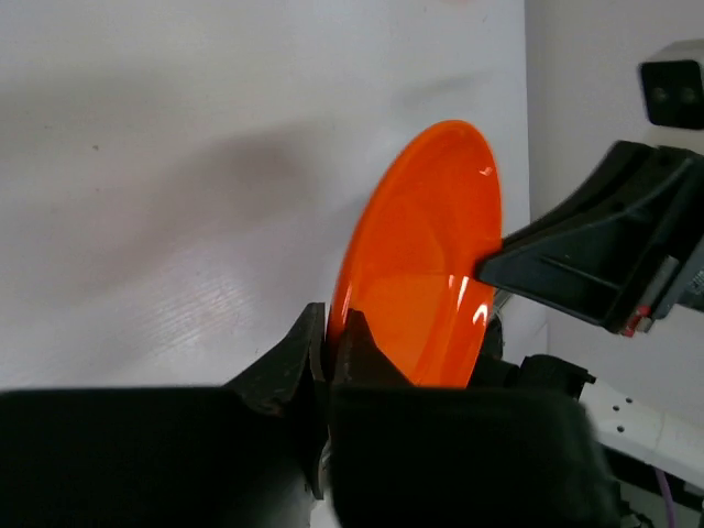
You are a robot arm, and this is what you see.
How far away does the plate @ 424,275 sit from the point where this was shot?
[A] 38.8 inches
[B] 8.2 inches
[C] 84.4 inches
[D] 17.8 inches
[B] 8.2 inches
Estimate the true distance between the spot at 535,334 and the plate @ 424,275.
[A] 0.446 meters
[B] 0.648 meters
[B] 0.648 meters
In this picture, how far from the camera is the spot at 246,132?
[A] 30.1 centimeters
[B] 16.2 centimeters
[A] 30.1 centimeters
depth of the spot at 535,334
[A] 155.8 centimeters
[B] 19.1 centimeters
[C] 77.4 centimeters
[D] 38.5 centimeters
[C] 77.4 centimeters
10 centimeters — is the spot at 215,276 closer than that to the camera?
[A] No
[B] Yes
[A] No
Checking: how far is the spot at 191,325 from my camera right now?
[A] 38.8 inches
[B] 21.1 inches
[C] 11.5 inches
[C] 11.5 inches
